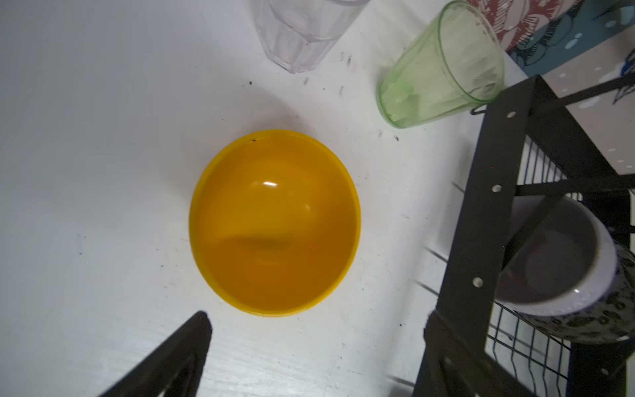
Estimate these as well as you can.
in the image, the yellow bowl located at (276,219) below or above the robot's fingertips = above
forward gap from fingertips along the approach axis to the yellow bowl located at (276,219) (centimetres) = 10.3
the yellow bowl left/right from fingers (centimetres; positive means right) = -3.2
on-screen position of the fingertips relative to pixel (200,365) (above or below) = above
